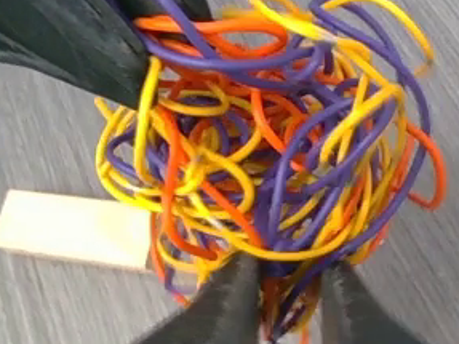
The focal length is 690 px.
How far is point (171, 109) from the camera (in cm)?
11.6
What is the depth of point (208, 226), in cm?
12.1
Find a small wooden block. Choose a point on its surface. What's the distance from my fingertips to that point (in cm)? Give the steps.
Where the fingertips would meet: at (288, 267), depth ≈ 14.9 cm
Small wooden block: at (71, 228), depth ≈ 27.5 cm
Forward = object depth - fingertip depth = 27.5 - 14.9 = 12.6 cm
Right of the fingertips ≈ -8.9 cm
Down from the fingertips ≈ -0.2 cm
Distance = √(forward² + right² + down²) = √(12.6² + (-8.9)² + (-0.2)²) = 15.4 cm
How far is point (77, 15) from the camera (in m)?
0.109
